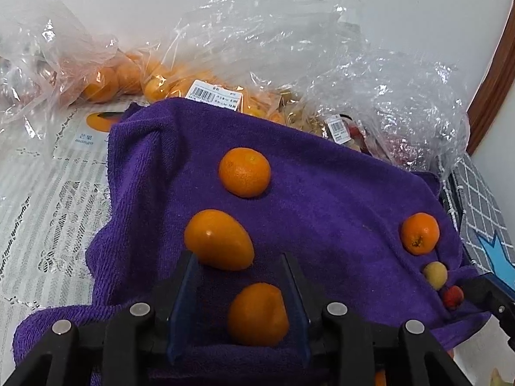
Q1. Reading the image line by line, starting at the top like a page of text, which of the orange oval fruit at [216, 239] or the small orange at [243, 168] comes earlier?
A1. The small orange.

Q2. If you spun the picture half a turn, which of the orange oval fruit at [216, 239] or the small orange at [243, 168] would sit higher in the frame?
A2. The orange oval fruit.

